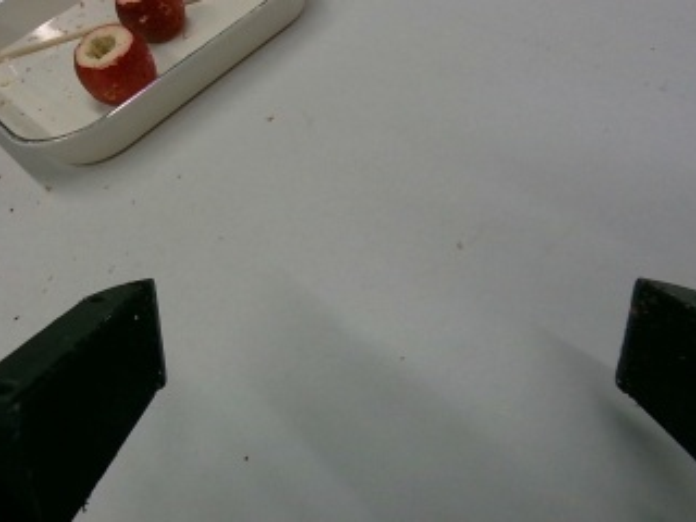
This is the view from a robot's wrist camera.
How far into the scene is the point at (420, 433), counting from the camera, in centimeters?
around 10.6 centimeters

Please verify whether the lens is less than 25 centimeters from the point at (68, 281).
yes

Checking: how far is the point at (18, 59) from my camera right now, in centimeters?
around 23.9 centimeters

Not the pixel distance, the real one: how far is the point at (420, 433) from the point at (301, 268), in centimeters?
around 5.7 centimeters

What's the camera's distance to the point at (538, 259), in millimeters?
around 126 millimeters

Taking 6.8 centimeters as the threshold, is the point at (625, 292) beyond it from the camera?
yes

